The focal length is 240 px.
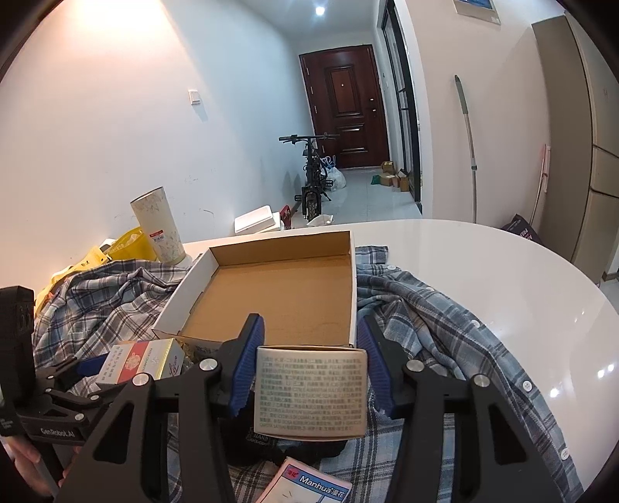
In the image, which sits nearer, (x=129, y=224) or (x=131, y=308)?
(x=131, y=308)

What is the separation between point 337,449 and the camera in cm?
12.9

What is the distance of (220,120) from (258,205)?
0.739m

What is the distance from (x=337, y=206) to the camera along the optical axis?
256.4cm

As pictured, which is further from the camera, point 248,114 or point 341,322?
point 248,114

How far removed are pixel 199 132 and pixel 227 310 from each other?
4.015ft

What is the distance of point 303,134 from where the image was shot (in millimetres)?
3049

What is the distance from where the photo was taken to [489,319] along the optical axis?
8.45 inches

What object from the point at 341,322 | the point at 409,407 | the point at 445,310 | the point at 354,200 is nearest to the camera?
the point at 409,407

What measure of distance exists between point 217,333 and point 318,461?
0.196 metres

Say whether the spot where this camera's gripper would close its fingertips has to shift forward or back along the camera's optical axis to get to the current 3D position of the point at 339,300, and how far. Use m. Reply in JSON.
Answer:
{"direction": "forward", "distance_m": 0.150}

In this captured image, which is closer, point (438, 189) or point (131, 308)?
point (131, 308)

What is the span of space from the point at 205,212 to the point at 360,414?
1.312m

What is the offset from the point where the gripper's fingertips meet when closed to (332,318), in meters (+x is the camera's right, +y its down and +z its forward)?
(0.025, 0.030, 0.131)

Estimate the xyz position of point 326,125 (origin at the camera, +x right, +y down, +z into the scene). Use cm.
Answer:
(29.4, -221.9, 352.4)

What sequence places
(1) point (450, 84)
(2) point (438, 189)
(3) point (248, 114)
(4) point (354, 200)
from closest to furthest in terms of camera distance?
(1) point (450, 84) < (2) point (438, 189) < (3) point (248, 114) < (4) point (354, 200)

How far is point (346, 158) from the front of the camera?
3752 mm

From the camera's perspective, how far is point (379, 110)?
318.5 cm

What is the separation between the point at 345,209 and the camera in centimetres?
246.2

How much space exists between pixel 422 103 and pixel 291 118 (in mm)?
1912

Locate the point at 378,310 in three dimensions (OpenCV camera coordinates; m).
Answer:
(0.080, 0.060, 0.260)

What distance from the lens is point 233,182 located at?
1474 mm

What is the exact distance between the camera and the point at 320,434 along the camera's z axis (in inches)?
2.91

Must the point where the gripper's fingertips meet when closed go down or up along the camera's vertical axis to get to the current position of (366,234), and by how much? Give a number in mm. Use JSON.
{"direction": "up", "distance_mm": 81}

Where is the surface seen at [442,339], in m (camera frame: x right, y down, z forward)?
(0.123, 0.075, 0.186)

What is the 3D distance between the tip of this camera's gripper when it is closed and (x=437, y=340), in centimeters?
14.1

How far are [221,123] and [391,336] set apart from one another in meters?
1.578
